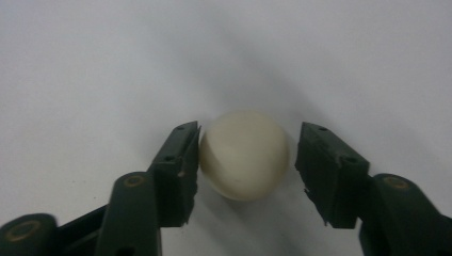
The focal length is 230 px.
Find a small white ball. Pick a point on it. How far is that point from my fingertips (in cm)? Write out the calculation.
Where the fingertips would meet: at (243, 141), depth ≈ 11.2 cm
Small white ball: at (243, 148), depth ≈ 7.6 cm
Forward = object depth − fingertip depth = 7.6 − 11.2 = -3.6 cm
Right of the fingertips ≈ -0.3 cm
Down from the fingertips ≈ 0.0 cm
Straight-line distance = √(forward² + right² + down²) = √((-3.6)² + (-0.3)² + 0.0²) = 3.6 cm
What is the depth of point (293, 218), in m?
0.121
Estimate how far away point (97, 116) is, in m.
0.124
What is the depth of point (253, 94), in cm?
13.2
